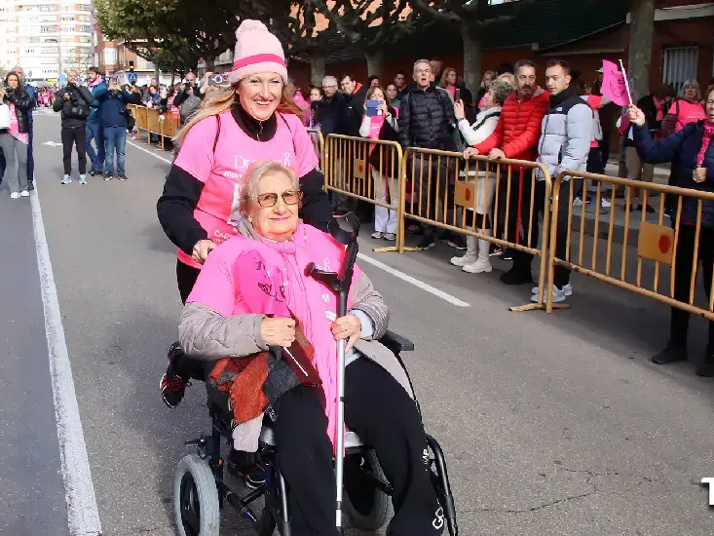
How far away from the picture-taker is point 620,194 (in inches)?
353

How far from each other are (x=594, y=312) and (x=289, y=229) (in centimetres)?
468

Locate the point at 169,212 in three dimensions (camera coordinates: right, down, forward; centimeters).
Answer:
(-78, -23, 396)

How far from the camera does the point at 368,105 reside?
37.6 feet

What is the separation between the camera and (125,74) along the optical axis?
43.1 metres

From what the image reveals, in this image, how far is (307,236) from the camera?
11.4 feet

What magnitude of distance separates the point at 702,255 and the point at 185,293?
3.39 m

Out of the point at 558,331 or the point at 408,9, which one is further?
the point at 408,9

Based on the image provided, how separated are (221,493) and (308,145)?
166 centimetres

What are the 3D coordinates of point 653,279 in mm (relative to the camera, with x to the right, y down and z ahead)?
(2102, 80, 6605)

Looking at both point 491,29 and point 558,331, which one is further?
point 491,29

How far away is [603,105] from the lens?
14066mm

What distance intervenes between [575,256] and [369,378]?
7.08m

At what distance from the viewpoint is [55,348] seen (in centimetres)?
651

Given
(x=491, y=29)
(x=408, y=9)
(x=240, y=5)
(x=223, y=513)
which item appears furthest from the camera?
(x=408, y=9)

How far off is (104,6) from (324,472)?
62.9 meters

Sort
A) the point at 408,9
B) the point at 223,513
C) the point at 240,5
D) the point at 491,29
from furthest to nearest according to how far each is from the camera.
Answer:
the point at 408,9 > the point at 240,5 > the point at 491,29 > the point at 223,513

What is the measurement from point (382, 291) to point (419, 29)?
23.7 meters

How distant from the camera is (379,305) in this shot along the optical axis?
3396 millimetres

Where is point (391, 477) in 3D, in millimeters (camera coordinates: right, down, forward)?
(112, 684, 3080)

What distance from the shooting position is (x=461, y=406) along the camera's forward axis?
5247 millimetres

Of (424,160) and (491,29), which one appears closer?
(424,160)

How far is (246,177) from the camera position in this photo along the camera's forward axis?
351 cm
